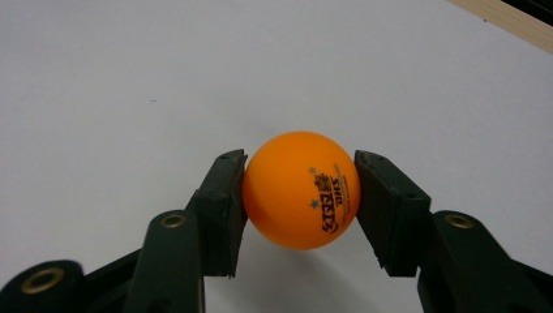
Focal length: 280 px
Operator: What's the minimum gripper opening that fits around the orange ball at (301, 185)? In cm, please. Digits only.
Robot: 3.4
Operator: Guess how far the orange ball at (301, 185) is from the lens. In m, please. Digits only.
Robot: 0.073
